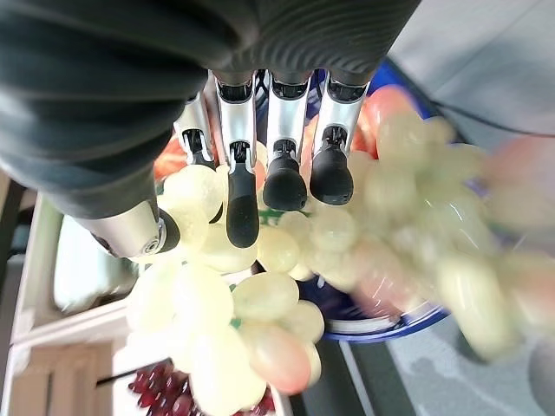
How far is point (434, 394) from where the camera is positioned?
610 millimetres

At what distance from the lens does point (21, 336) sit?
401 mm

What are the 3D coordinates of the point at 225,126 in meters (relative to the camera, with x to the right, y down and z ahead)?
(-0.019, -0.045, 0.129)

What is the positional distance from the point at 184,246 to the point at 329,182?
0.065 m

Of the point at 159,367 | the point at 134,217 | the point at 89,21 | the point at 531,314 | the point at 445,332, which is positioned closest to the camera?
the point at 89,21

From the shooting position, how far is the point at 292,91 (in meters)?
0.121

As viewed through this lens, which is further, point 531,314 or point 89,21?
point 531,314

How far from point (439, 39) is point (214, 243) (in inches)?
36.07

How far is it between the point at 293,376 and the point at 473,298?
0.079m

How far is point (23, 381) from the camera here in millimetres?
385

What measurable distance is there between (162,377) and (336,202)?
1.522ft

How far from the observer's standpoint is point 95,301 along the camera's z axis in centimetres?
47.2

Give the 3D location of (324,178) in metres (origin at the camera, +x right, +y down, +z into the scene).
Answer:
(0.024, -0.018, 0.109)

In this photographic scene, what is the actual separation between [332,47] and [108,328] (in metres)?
0.501

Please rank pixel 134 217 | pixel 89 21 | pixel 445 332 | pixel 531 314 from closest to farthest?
1. pixel 89 21
2. pixel 134 217
3. pixel 531 314
4. pixel 445 332

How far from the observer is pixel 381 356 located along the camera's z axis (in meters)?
0.706

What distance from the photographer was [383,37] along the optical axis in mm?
73

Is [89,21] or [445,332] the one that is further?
[445,332]

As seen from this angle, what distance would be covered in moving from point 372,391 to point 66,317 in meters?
0.710

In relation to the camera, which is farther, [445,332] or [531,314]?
[445,332]

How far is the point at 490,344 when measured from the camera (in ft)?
0.316

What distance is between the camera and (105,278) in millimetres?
464

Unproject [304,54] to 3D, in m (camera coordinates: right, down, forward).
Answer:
(0.011, -0.046, 0.075)
